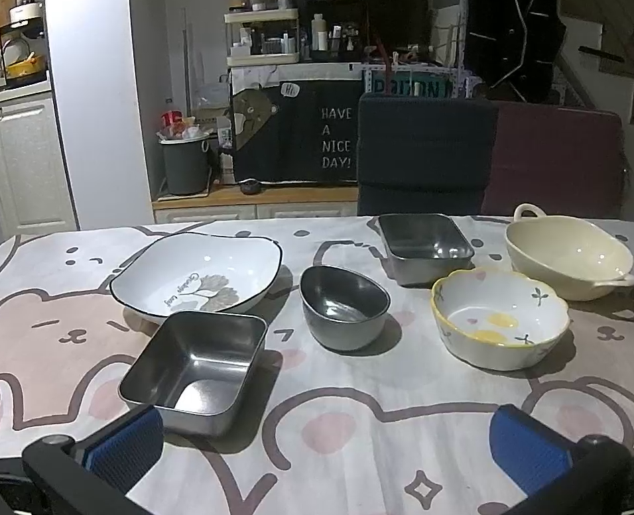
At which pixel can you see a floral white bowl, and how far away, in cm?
[501,326], 52.2 cm

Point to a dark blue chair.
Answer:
(424,154)

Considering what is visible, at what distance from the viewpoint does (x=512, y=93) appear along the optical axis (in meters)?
2.071

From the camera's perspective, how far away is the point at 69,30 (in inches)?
75.52

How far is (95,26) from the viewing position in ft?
6.292

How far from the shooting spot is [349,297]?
0.551 m

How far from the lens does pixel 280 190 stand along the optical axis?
95.19 inches

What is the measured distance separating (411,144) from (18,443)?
1.214 m

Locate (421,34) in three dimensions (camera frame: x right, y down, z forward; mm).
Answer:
(538, -1176, 2376)

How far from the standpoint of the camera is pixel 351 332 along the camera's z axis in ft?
1.529

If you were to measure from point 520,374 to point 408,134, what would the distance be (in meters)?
0.993

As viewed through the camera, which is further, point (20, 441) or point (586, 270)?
point (586, 270)

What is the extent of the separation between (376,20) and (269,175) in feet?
3.205

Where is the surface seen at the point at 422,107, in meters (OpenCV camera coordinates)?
(0.284, -0.414, 1.292)

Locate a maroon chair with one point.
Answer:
[557,162]

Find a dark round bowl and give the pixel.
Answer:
(343, 306)

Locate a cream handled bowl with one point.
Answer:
(566, 258)

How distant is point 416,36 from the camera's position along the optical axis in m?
2.379

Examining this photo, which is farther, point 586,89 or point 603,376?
point 586,89

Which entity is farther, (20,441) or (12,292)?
(12,292)

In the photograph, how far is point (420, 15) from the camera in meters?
2.336

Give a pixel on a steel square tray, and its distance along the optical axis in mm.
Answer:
(196, 371), 472 mm

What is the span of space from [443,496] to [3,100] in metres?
2.632
